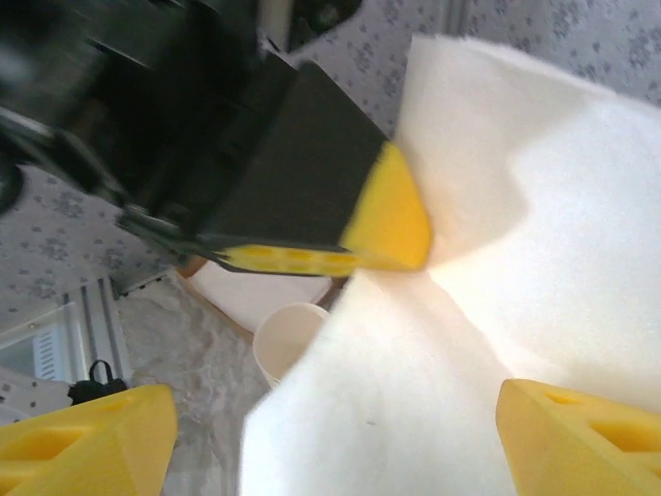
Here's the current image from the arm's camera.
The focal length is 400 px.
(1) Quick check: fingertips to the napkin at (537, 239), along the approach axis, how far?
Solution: 1.7 centimeters.
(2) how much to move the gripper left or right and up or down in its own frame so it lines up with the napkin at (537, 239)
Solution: Right 4.7 centimeters and up 3.4 centimeters.
